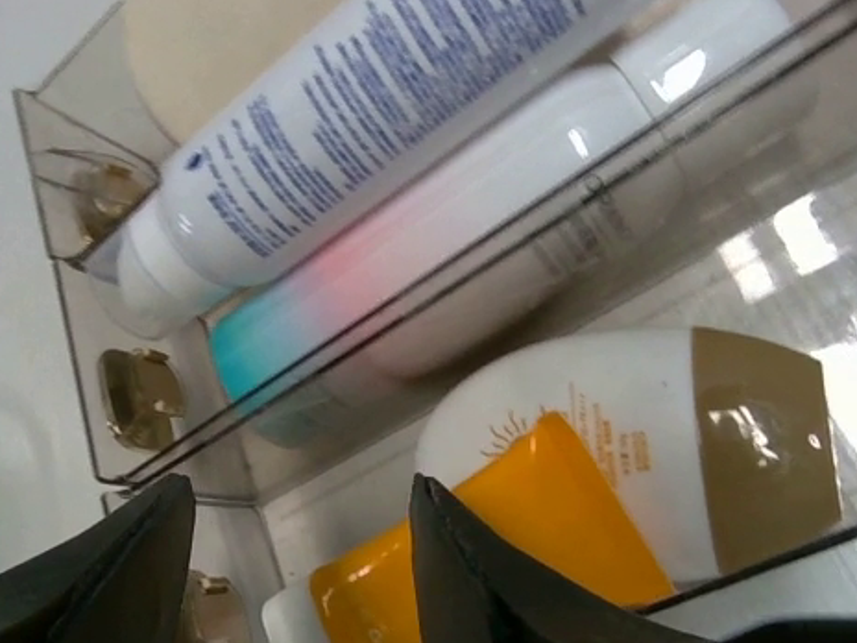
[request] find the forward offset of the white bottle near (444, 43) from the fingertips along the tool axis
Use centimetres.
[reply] 7.4cm
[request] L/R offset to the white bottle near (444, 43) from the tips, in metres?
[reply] right 0.030m
